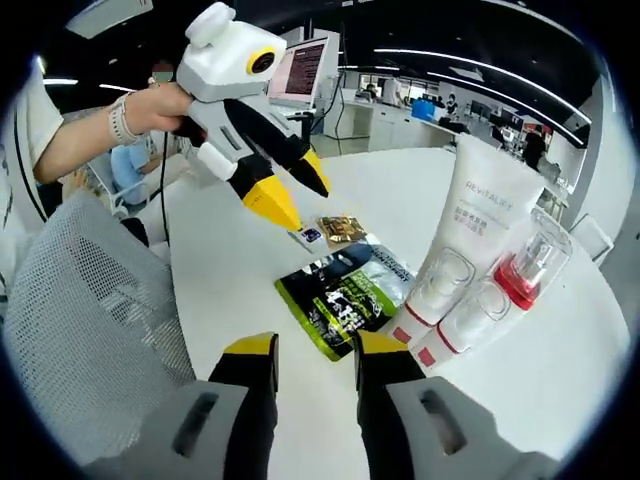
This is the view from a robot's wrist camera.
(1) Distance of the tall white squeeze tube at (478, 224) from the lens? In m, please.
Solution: Around 0.100 metres.
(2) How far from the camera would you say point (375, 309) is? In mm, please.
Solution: Around 213 millimetres.
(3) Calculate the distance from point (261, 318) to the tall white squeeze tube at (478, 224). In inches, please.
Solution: Around 8.2 inches.
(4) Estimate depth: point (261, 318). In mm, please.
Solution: Around 204 millimetres.
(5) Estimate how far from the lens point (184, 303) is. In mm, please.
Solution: Around 206 millimetres.
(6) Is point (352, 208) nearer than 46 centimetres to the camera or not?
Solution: Yes.
